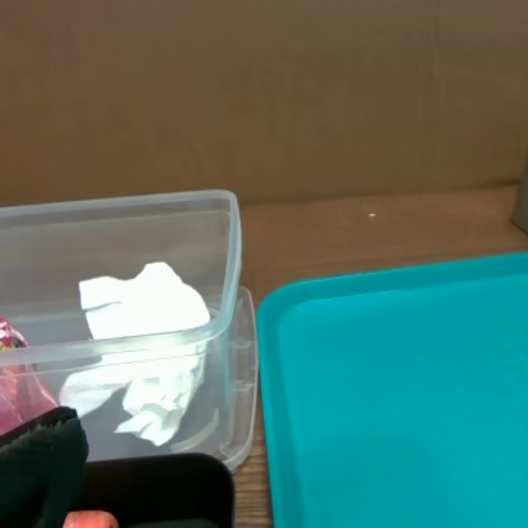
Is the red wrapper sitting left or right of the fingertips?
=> Left.
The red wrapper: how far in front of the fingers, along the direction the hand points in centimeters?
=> 10.8 centimeters.
